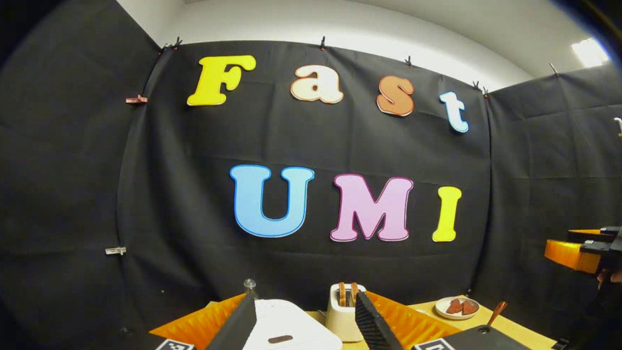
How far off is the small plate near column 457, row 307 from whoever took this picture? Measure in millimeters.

664 mm, roughly.

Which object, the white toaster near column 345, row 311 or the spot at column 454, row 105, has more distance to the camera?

The spot at column 454, row 105 is deeper.

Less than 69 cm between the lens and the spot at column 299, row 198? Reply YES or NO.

NO

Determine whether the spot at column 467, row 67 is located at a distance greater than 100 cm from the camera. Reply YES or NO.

YES

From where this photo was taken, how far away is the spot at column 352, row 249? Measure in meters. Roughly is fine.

Its depth is about 0.87 m.

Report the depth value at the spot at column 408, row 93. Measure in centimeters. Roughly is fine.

Depth: 104 cm.

